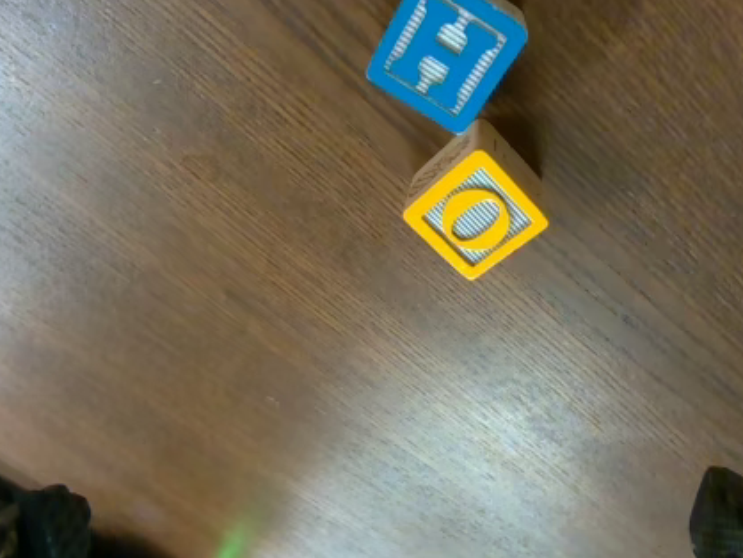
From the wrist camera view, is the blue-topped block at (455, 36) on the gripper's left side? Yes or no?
No.
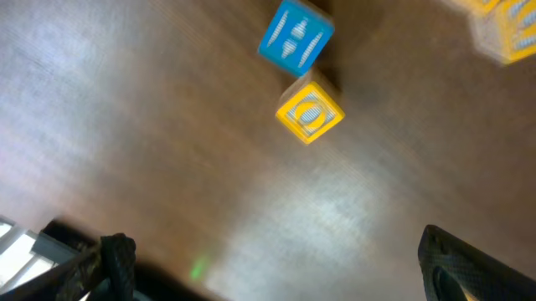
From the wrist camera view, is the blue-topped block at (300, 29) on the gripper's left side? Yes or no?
No.
